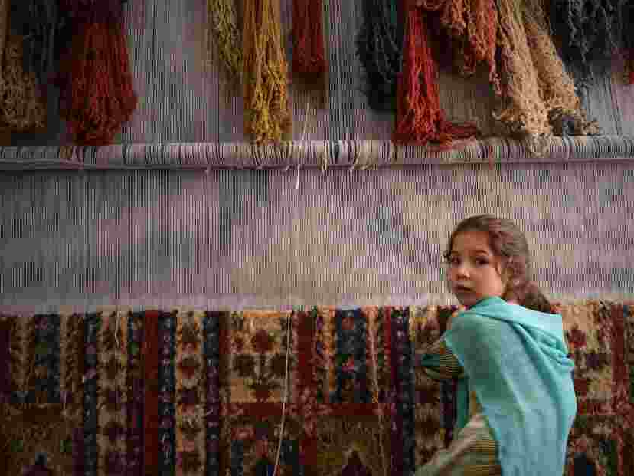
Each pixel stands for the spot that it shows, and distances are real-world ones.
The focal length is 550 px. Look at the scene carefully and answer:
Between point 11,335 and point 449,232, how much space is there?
130cm

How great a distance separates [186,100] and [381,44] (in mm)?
617

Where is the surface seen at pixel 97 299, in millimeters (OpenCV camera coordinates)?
(-646, 180, 1589)

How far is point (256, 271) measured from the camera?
1.62m

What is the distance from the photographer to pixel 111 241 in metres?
1.61

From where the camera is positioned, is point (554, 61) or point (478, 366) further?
point (554, 61)

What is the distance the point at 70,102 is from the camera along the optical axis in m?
1.54

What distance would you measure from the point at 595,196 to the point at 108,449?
1.61 meters

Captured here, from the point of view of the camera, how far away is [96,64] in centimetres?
155

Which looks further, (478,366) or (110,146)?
(110,146)

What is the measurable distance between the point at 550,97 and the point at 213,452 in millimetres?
1413

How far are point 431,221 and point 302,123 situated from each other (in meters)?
0.49

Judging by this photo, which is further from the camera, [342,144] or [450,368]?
[342,144]

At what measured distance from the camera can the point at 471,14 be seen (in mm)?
1622

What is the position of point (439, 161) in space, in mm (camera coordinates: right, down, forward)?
(358, -226, 1631)

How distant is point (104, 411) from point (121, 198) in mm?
613

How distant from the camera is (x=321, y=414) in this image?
1544 millimetres

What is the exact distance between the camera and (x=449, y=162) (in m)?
1.63

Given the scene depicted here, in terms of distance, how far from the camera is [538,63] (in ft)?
5.53

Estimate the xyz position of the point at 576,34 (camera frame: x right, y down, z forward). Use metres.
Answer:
(0.77, -0.60, 1.65)

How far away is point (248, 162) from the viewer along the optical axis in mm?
1592
